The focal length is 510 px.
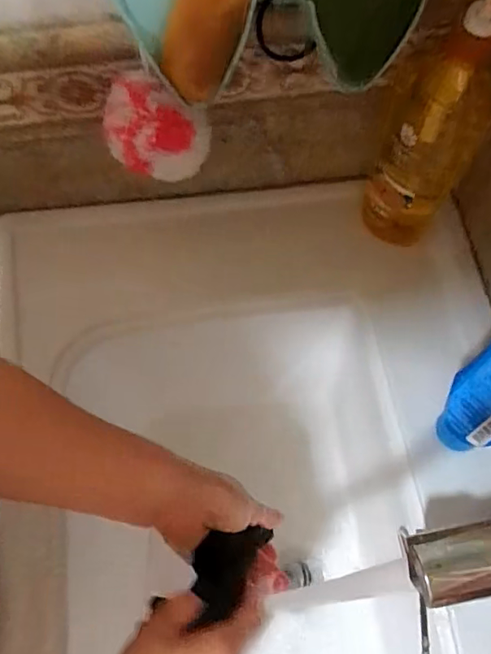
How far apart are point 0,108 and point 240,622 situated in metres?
0.45

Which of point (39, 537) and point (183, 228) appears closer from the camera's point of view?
point (39, 537)

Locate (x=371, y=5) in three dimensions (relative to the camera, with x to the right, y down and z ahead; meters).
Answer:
(0.079, -0.199, 0.350)

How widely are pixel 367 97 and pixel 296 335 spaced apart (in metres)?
0.24

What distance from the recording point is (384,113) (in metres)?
0.51

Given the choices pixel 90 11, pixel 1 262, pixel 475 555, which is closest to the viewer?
pixel 475 555

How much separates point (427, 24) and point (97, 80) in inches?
10.62

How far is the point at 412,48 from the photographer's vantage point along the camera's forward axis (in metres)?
0.46

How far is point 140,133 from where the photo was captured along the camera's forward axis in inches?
16.17

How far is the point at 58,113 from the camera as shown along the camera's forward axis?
46.9 cm

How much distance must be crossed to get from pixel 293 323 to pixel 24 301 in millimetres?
296

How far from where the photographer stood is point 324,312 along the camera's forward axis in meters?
0.56

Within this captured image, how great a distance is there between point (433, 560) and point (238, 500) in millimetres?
226

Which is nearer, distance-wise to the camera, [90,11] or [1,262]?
[90,11]

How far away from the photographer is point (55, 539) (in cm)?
43.9

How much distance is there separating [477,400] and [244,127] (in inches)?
12.82

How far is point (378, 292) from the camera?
23.35 inches

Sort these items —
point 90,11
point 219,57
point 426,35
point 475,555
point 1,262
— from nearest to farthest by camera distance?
point 475,555, point 219,57, point 90,11, point 426,35, point 1,262

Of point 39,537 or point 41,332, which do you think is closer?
point 39,537

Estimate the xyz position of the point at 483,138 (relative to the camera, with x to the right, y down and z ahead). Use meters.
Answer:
(0.197, -0.154, 0.450)

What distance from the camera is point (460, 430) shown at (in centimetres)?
42.6

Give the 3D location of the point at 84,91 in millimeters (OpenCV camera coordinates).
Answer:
(-133, -192, 454)

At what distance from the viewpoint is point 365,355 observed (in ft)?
1.86
